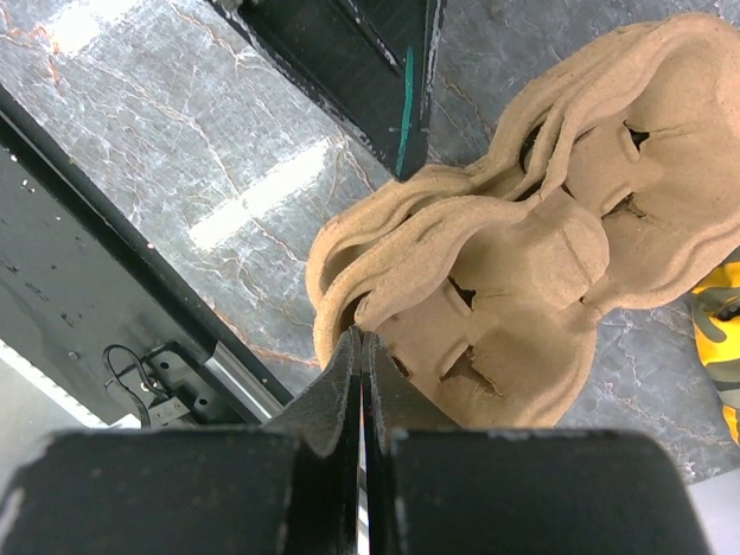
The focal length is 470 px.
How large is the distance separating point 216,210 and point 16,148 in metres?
0.118

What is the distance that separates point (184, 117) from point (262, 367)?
7.12 inches

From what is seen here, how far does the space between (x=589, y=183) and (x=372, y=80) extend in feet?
0.389

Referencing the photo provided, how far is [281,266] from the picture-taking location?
30.1cm

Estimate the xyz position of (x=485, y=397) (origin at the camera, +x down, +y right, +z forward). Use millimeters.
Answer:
(51, 49, 197)

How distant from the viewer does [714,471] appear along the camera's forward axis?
0.395 meters

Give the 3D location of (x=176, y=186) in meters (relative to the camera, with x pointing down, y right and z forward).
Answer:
(-0.054, -0.116, 0.276)

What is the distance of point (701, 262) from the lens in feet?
0.652

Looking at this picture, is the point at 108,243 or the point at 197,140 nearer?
the point at 197,140

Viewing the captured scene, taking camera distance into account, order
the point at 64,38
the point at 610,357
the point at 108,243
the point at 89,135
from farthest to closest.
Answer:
the point at 610,357 → the point at 108,243 → the point at 89,135 → the point at 64,38

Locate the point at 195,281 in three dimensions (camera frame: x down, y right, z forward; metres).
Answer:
(0.003, -0.116, 0.306)

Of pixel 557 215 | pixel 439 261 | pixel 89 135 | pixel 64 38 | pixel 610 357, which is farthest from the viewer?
pixel 610 357

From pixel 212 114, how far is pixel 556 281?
0.655 feet

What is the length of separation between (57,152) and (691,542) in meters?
0.326

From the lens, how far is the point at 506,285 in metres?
0.197

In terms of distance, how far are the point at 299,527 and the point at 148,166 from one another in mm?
275

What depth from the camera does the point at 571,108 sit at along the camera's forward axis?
162mm

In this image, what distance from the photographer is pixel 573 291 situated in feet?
0.617

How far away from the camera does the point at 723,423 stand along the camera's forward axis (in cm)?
36.8

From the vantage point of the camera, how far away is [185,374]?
0.334 meters

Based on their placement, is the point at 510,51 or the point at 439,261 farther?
the point at 510,51

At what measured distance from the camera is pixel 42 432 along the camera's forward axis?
1.199ft
